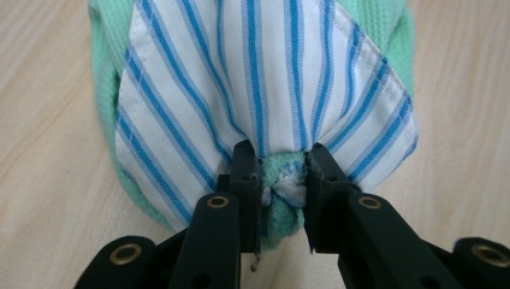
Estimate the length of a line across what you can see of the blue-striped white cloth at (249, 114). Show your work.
True size ≈ 10.5 cm
Edges: (118, 114), (411, 114)
Size in pixels = 411 - 118 = 293 px
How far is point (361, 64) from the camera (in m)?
0.09
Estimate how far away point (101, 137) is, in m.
0.12
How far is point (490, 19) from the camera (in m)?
0.15
